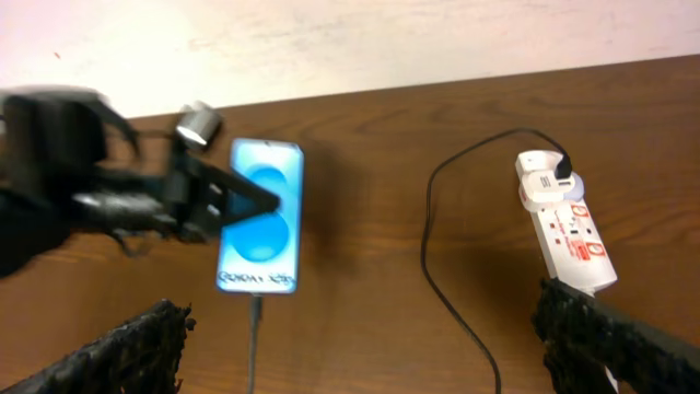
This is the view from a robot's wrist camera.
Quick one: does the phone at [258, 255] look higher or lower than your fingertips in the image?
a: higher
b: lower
a: higher

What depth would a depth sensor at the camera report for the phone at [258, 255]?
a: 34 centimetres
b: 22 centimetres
a: 34 centimetres

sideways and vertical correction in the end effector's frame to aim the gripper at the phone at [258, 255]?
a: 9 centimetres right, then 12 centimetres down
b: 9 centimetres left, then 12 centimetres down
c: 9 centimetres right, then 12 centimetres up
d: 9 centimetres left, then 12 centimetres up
b: 9 centimetres left, then 12 centimetres down

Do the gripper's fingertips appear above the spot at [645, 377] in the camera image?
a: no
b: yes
b: yes

